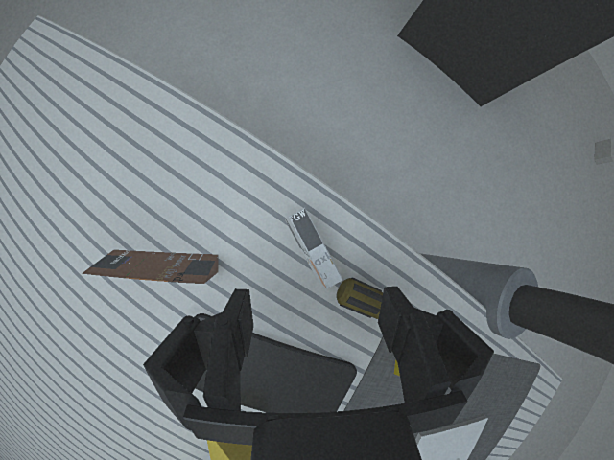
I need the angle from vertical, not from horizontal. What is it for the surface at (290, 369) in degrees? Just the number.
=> 90
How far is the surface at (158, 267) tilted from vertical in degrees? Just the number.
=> 16
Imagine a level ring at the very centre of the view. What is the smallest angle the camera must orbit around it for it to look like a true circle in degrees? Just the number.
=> 8
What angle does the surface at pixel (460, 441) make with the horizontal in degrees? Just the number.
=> 0
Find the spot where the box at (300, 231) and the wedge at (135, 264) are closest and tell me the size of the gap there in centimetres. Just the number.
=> 6.4
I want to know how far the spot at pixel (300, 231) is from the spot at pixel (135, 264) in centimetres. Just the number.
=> 13.3
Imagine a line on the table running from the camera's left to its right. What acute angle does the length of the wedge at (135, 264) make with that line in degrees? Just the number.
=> 1
